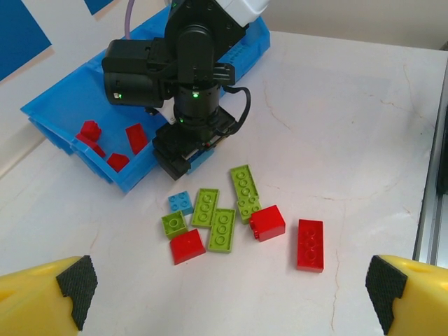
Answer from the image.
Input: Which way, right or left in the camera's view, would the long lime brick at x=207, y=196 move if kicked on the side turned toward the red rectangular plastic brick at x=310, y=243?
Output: left
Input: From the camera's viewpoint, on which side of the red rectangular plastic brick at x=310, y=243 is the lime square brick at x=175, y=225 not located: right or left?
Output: right
